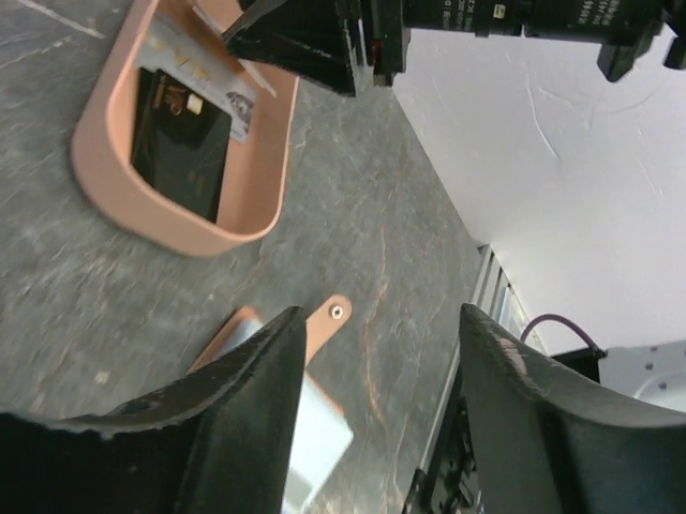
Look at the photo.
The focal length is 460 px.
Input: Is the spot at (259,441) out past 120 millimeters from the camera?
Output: nope
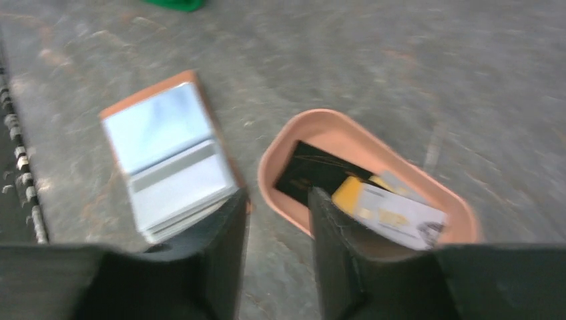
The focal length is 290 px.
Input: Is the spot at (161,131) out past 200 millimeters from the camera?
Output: yep
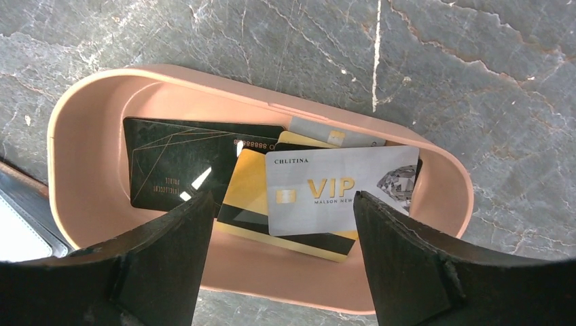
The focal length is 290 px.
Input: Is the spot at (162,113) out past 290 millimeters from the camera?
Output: nope
